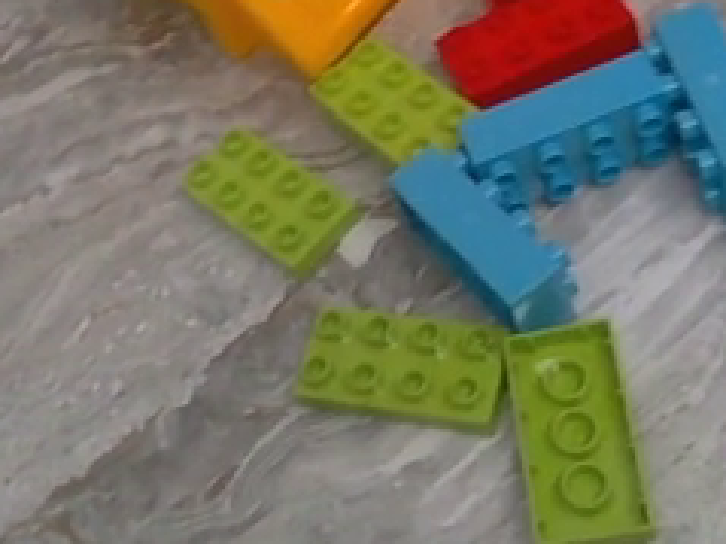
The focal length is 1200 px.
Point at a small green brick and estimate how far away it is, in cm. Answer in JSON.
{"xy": [262, 196], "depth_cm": 41.7}
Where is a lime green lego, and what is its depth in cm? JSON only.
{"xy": [411, 369], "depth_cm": 35.5}
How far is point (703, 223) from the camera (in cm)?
36.9
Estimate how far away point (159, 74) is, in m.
0.484
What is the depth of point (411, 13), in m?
0.460
